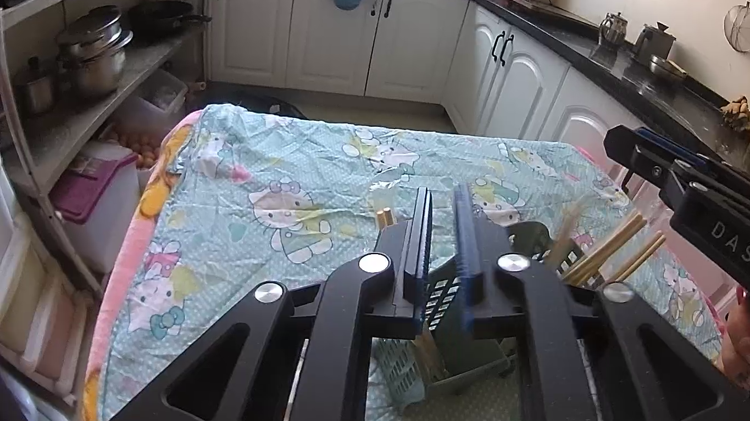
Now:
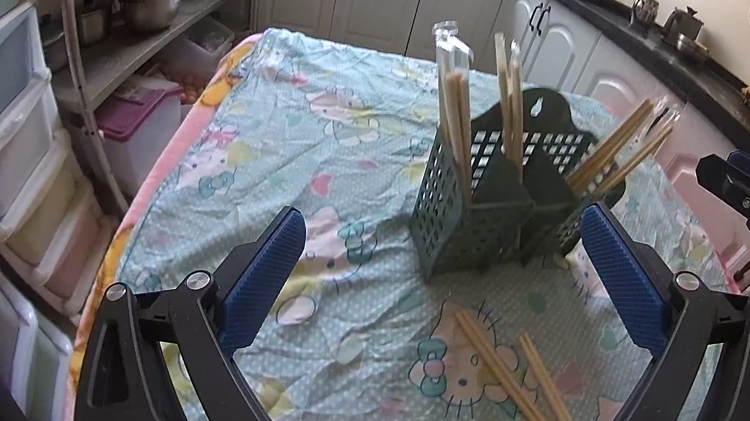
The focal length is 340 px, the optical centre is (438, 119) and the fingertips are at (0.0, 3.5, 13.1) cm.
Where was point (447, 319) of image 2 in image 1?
out of view
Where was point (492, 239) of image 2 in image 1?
[465, 378]
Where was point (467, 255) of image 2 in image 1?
[440, 393]
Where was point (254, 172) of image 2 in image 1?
[202, 305]
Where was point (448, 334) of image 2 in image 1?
out of view
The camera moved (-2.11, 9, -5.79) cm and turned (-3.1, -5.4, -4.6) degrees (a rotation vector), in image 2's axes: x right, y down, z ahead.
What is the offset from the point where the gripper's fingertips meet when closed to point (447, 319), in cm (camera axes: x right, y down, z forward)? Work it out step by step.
Same point in image 1: out of view, so can't triangulate
Estimated depth ≈ 24.6 cm
Right of the camera ≈ 0.8 cm
Down from the camera ≈ 16.6 cm
Offset = (right, down, depth) − fingertips = (0.8, 16.6, 24.6) − (0.0, 3.5, 13.1) = (0.8, 13.1, 11.5) cm
Between the fingers? no
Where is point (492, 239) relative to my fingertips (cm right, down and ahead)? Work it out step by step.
Same point in image 1: (465, 378)
Lens distortion: too large to triangulate
Estimated depth ≈ 26.1 cm
Right of the camera ≈ 4.4 cm
Down from the camera ≈ 9.7 cm
Offset = (right, down, depth) − fingertips = (4.4, 9.7, 26.1) − (0.0, 3.5, 13.1) = (4.4, 6.2, 13.0) cm
Between the fingers? no
